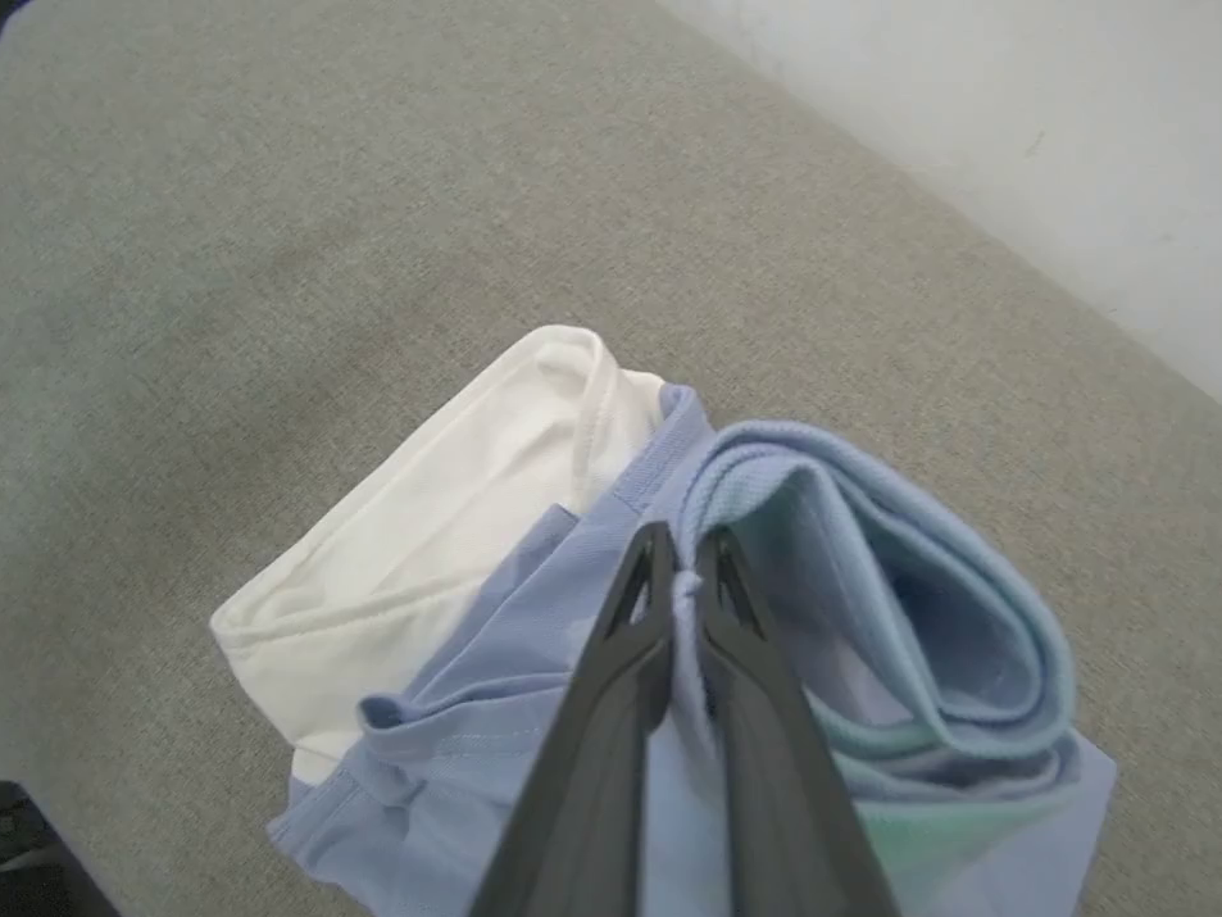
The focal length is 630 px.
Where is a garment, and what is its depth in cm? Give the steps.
Pixel: (335, 623)
Opposite edges: (259, 705), (606, 351)
Size in pixels = sqrt((606 - 259)^2 + (705 - 351)^2) = 496 px
Physical size: about 16.9 cm
Depth = focal length * physical size / size in pixels = 630 * 16.9 / 496 = 21.5 cm
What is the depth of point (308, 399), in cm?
25.0
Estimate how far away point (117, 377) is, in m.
0.247
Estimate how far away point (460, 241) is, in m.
0.287
